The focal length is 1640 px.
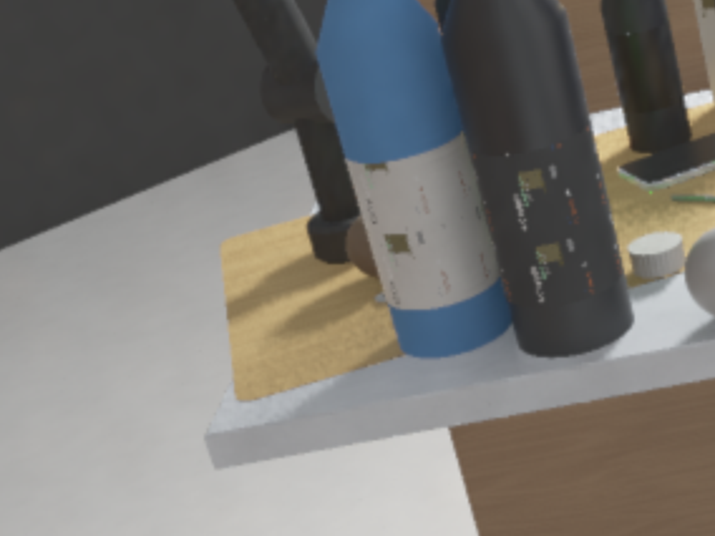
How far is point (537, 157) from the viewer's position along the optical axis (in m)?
1.101

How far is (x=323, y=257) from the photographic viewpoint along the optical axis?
145.4 centimetres

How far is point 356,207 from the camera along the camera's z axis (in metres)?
1.445

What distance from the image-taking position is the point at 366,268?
1370 mm

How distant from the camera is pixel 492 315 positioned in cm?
120.9

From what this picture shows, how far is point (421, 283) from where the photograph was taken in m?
1.189

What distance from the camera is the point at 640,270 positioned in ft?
4.082
